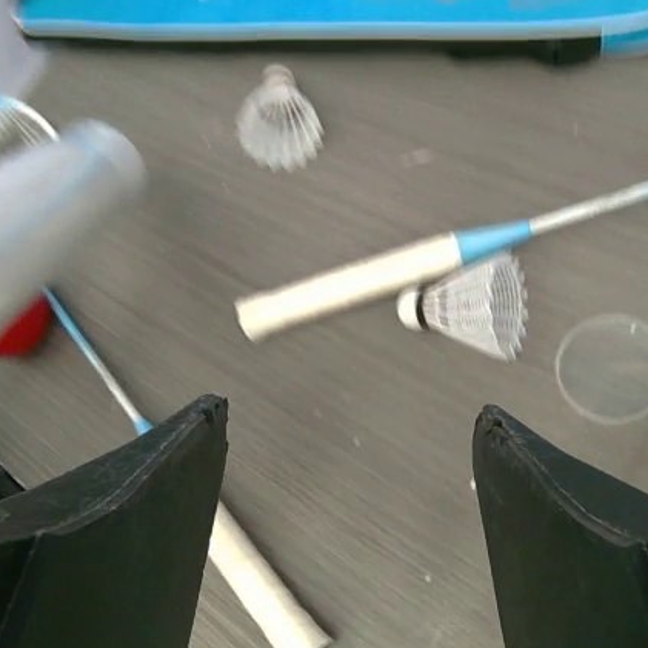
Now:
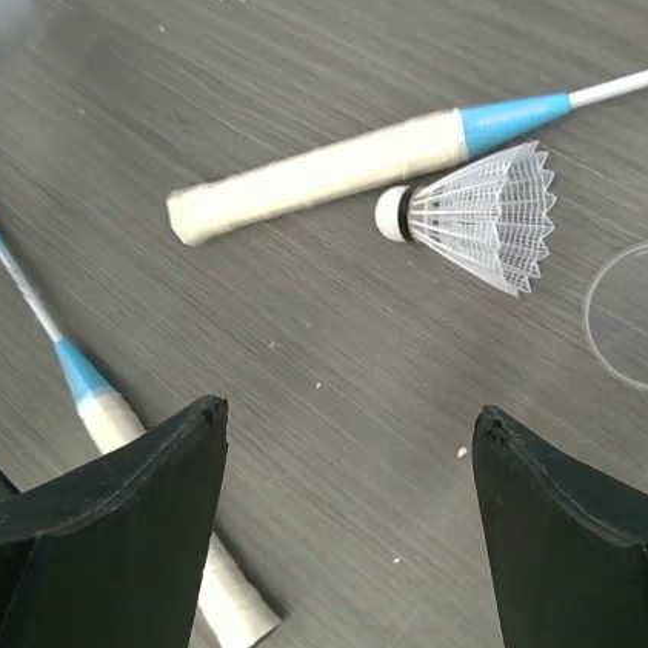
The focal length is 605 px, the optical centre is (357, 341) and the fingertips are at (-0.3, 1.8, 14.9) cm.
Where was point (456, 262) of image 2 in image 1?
[460, 338]
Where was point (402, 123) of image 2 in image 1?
[414, 243]
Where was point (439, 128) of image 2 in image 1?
[440, 246]
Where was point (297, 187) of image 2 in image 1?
[337, 291]
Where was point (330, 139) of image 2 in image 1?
[359, 258]
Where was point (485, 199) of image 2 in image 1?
[478, 290]
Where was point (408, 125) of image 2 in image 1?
[418, 244]
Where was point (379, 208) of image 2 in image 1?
[400, 303]
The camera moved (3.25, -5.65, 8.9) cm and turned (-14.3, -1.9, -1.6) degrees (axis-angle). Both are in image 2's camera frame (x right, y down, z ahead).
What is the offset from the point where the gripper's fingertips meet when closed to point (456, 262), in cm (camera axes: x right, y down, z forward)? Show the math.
Same point in image 1: (460, 338)
Lens distortion: small
With the camera's turn undone = (460, 338) rotated by (14.3, 1.9, 1.6) degrees = (487, 186)
Disparity in y = 186 - 262 = -76 px
Pixels from centre = 186 - 341 = -155 px
Depth = (focal length * move down - pixels from centre * move ahead) / disparity = (605 * (-5.65) - (-155) * 8.9) / (-76) = (-3418.25 - (-1379.5)) / (-76) = -2038.75 / (-76) = 26.8 cm
Right of the camera = (x - centre x) * depth / focal length = (456 - 357) * 26.8 / 605 = 4.4 cm
Down from the camera = (y - centre y) * depth / focal length = (262 - 341) * 26.8 / 605 = -3.5 cm
From the fingertips = (right, down, depth) - fingertips = (4.4, -3.5, 26.8) - (-0.3, 1.8, 14.9) = (4.7, -5.3, 11.9) cm
Would closing now pinch that exact spot? no
